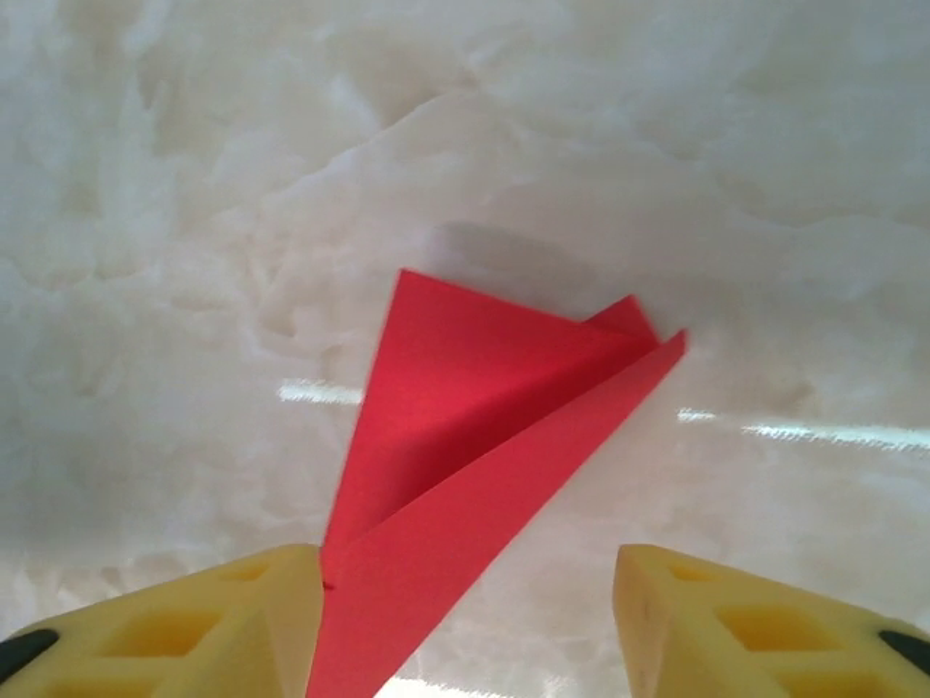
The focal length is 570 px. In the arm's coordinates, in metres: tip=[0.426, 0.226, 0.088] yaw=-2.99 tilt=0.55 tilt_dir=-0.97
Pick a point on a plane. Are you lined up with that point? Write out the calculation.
Plane: at (480, 438)
Going straight down, the gripper lands at: (533, 488)
Offset right in the image ≈ -0.015 m
Offset up in the image ≈ 0.014 m
Image right, in the arm's axes = (cos(yaw), sin(yaw)) = (cos(-2.99), sin(-2.99)) = (-0.989, -0.151)
Image up, in the arm's axes = (-sin(yaw), cos(yaw)) = (0.151, -0.989)
Move = offset right * image right + offset up * image up = -0.015 * (-0.989, -0.151) + 0.014 * (0.151, -0.989) = (0.017, -0.012) m
Target = tip + move = (0.426, 0.226) + (0.017, -0.012) = (0.443, 0.214) m
Length of the move = sqrt(0.017^2 + (-0.012)^2) = 0.021 m
Lined up (within 0.02 m)? 0.021 >= 0.02, so no
